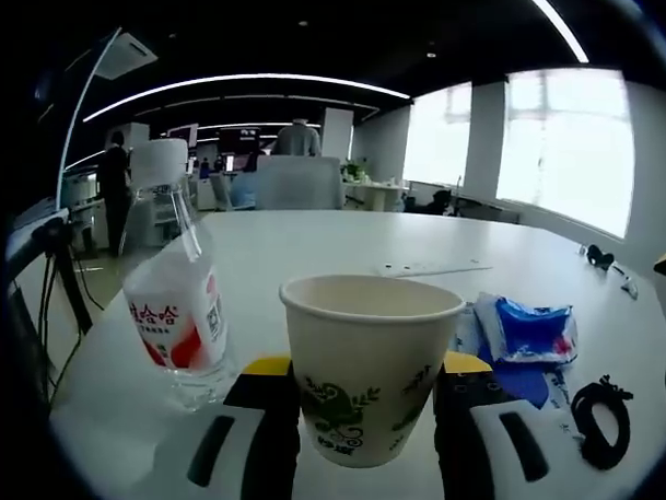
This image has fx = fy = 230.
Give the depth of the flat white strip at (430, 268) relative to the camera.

Approx. 16 in.

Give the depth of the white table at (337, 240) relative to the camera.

Approx. 21 in.

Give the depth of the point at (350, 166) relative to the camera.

Approx. 134 in.

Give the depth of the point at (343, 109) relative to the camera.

Approx. 197 in.

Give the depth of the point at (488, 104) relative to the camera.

Approx. 83 in.

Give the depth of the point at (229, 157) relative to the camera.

Approx. 108 in.

